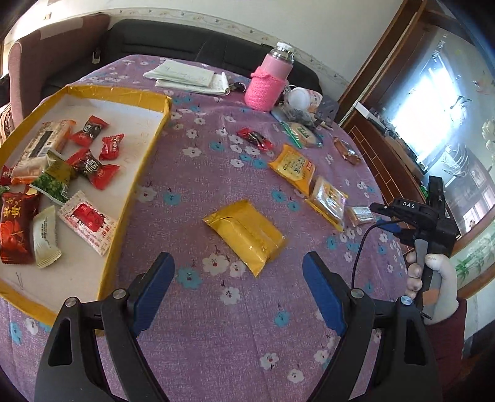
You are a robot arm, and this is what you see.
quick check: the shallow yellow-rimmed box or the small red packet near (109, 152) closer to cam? the shallow yellow-rimmed box
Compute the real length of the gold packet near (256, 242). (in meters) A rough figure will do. 0.07 meters
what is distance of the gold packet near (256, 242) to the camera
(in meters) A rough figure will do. 0.18 meters
